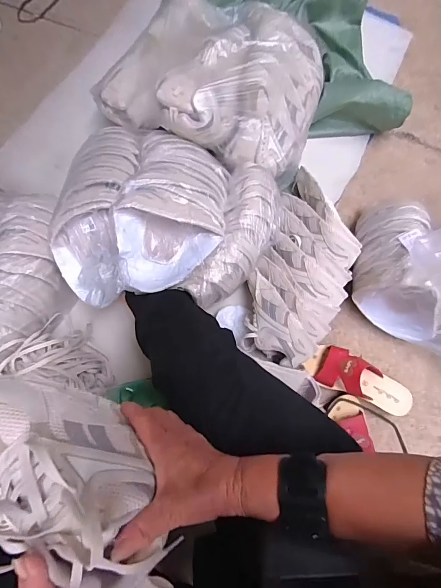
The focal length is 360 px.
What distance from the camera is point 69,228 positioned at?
27.50 inches

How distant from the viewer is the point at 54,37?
1.03 meters

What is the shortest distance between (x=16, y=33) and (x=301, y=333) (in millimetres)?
1134

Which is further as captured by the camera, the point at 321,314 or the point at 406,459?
the point at 321,314

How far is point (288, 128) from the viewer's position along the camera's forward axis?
758 mm

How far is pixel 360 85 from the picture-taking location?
81.8 cm

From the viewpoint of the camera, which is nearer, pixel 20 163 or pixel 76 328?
pixel 76 328

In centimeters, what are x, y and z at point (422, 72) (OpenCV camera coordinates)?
(55.1, -60.4, 98.0)

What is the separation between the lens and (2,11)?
1.03 metres

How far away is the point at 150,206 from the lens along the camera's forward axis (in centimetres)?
61.7

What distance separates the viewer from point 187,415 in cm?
43.7

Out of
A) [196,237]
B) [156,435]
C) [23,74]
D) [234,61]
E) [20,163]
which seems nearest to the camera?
[156,435]

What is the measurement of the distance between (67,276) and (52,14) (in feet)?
2.80

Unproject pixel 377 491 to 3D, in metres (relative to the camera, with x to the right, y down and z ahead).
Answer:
(0.118, 0.148, 0.270)

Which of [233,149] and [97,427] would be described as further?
[233,149]

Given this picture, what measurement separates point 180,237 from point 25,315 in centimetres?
32.9

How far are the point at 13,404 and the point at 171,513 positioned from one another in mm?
172

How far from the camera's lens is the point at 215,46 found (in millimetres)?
716

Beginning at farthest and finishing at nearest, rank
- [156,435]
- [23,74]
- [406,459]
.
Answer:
[23,74]
[156,435]
[406,459]

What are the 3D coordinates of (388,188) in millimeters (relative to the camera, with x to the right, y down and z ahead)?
(418, -263, 898)

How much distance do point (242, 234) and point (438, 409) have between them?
22.36 inches

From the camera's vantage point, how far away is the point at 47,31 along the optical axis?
3.374 feet

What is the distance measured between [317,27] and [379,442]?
1.05 metres
